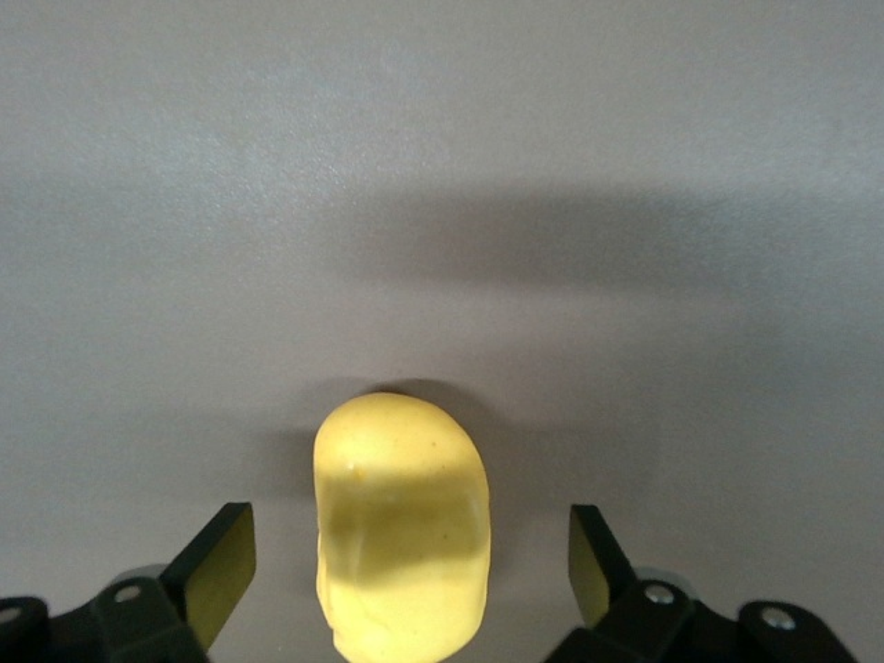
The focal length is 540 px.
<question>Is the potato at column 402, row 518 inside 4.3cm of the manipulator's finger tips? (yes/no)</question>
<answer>Yes</answer>
